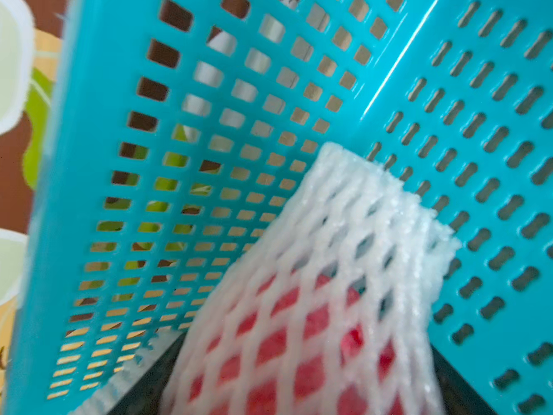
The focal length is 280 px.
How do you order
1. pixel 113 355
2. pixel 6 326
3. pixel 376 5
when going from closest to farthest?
pixel 376 5 < pixel 113 355 < pixel 6 326

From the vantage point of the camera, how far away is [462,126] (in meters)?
0.10

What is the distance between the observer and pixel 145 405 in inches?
2.56

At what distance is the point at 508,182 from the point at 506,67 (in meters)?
0.04

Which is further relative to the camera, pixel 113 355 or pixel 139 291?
pixel 113 355

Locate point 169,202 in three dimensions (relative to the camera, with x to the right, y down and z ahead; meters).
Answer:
(-0.041, -0.002, 0.115)

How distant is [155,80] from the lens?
0.09 meters

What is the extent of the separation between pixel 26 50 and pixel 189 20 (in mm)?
89

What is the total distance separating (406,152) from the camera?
0.381 feet

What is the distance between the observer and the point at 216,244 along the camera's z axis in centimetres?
13.9

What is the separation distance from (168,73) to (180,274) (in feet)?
0.29

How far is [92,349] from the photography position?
0.491 ft

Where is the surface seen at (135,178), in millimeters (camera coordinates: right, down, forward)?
(-51, -10, 107)

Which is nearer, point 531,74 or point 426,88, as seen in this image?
point 531,74

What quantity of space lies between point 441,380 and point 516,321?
4.9 centimetres

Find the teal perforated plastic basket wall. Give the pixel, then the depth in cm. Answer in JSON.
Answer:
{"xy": [409, 43], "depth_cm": 11.0}

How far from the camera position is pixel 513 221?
9.3cm

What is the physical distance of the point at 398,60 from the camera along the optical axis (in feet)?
0.37
